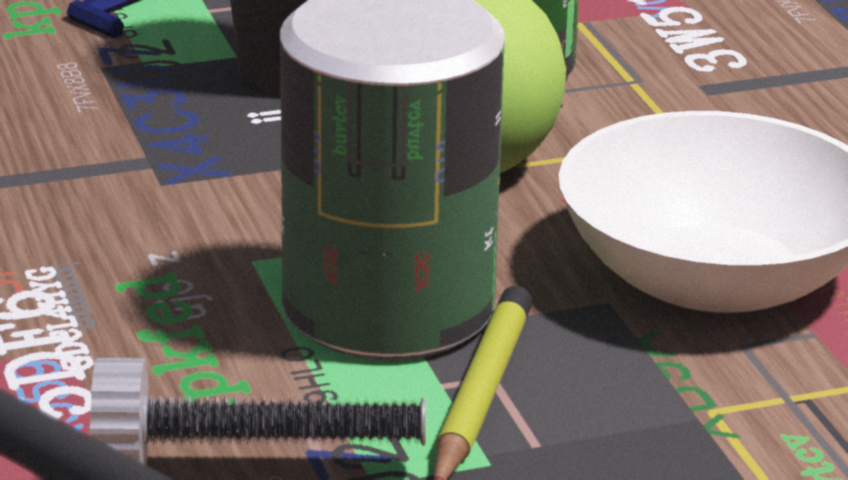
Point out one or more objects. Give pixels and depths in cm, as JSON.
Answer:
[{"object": "bowl", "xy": [712, 207], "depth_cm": 96.6}, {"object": "marker", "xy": [481, 380], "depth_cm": 85.2}]

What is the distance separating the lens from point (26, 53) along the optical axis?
42.93 inches

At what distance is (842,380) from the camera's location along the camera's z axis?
0.878m

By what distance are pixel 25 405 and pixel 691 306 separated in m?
0.546

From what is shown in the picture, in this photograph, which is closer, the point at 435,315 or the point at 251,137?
the point at 435,315

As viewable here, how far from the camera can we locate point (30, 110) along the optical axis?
1044 millimetres

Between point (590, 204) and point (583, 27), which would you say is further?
point (583, 27)

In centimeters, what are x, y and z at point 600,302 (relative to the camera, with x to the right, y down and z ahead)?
(6.2, 2.2, 92.0)

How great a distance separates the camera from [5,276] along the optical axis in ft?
3.043

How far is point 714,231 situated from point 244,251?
0.566 ft

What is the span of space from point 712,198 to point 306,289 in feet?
0.570

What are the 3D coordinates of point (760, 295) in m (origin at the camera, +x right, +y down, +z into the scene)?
(0.114, 0.019, 0.886)

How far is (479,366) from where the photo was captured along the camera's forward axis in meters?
0.859

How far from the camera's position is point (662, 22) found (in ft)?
3.709

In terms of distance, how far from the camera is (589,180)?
37.19 inches

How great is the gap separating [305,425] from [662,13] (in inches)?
15.45

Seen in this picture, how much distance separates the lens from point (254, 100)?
1056 millimetres
